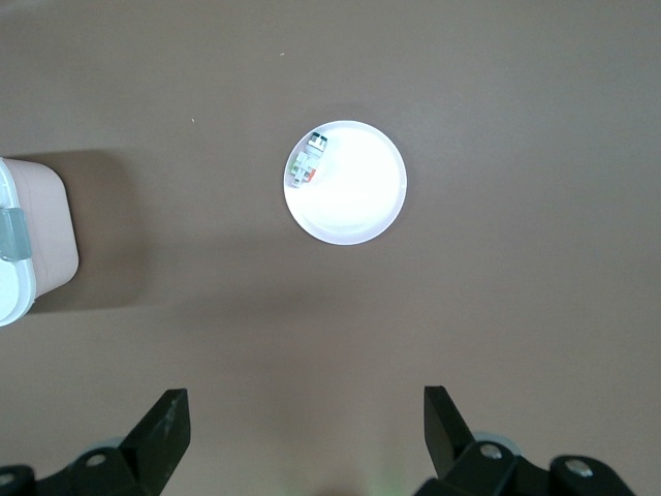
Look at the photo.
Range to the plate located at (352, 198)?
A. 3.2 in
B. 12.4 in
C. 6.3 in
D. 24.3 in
D. 24.3 in
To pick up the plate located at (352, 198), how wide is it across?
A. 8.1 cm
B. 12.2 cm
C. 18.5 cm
C. 18.5 cm
